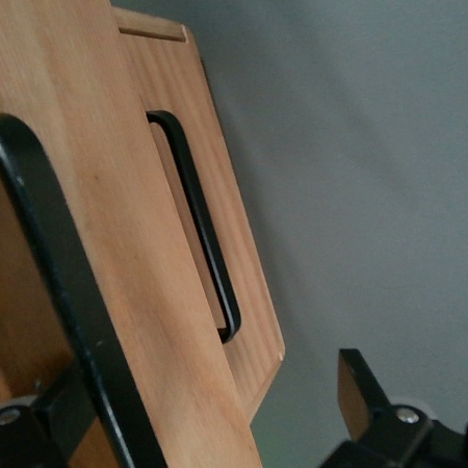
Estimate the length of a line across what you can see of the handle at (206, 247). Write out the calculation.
Real span ≈ 16.2 cm
Edges: (161, 110), (235, 334)
Span in pixels = sqrt((235 - 161)^2 + (334 - 110)^2) = 236 px
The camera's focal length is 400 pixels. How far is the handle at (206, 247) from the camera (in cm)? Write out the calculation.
Depth = focal length * real span / span in pixels = 400 * 16.2 / 236 = 27.5 cm
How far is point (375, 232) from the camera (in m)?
0.352
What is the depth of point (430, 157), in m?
0.316
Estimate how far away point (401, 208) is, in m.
0.336
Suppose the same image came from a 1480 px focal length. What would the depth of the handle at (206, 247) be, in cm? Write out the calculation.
Depth = focal length * real span / span in pixels = 1480 * 16.2 / 236 = 101.6 cm
